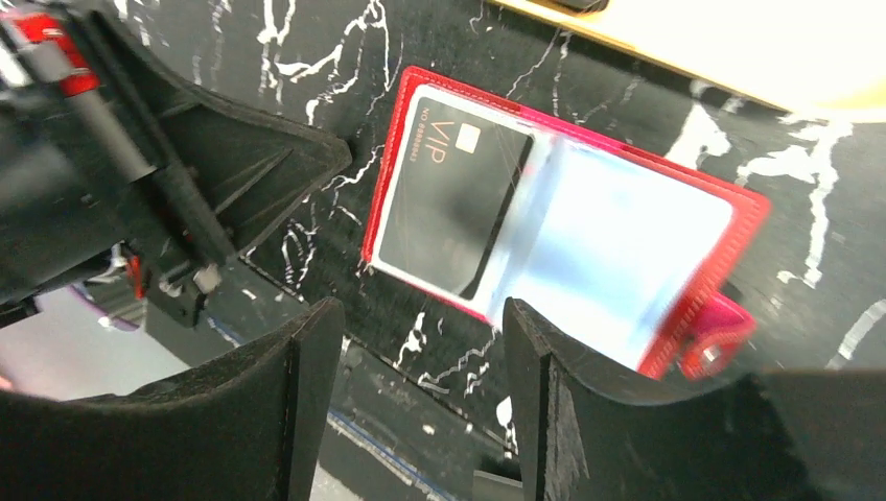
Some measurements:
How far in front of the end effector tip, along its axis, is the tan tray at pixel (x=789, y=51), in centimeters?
6.3
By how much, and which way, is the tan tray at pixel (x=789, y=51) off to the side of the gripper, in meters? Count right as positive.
0.123
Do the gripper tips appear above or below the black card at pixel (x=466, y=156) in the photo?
below
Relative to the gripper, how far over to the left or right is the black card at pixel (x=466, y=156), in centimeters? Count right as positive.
1.9
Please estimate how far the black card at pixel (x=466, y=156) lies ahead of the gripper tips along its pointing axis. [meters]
0.079
